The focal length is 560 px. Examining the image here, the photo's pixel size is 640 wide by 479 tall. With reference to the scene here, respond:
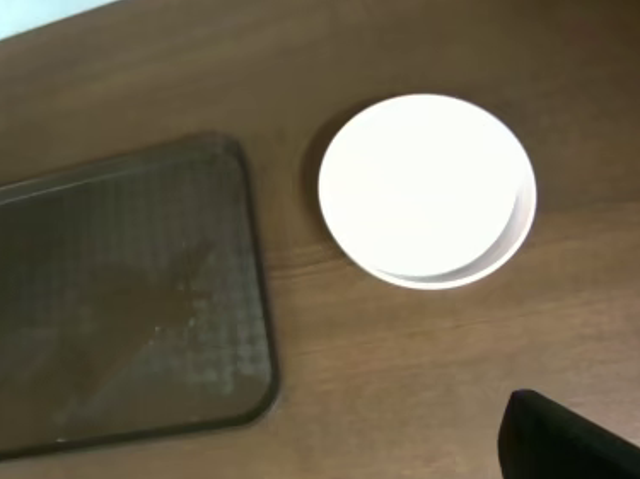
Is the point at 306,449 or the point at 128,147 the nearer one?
the point at 306,449

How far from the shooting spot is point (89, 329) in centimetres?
53.3

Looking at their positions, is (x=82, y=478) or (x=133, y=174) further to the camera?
(x=133, y=174)

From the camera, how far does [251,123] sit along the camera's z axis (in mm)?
592

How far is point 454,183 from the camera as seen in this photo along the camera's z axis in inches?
21.03

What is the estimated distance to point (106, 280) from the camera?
21.59 inches

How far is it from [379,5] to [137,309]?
0.421 m

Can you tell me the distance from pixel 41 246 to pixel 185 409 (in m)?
0.244

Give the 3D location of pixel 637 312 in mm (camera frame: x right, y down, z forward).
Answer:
(250, 58, 489)

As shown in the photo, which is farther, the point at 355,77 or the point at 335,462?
the point at 355,77

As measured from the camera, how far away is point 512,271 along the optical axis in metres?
0.510

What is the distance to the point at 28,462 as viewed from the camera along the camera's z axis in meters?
0.498

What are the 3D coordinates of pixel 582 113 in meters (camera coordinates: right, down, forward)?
(0.240, -0.118, 0.551)

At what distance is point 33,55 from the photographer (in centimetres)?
67.3

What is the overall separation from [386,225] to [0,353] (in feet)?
1.352

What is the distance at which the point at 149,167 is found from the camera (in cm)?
58.6

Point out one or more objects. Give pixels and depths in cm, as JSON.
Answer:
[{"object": "tray", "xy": [93, 300], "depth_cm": 54.3}]

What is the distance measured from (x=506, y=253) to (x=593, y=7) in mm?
284
